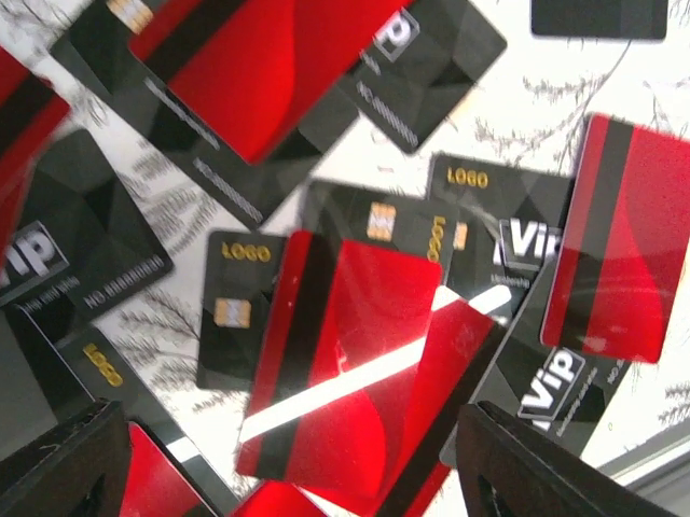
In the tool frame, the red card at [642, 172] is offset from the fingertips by 12.8 cm to the right, 2.8 cm up and 9.8 cm forward.
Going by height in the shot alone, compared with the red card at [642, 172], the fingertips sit lower.
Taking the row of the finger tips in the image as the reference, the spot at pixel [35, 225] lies above it.
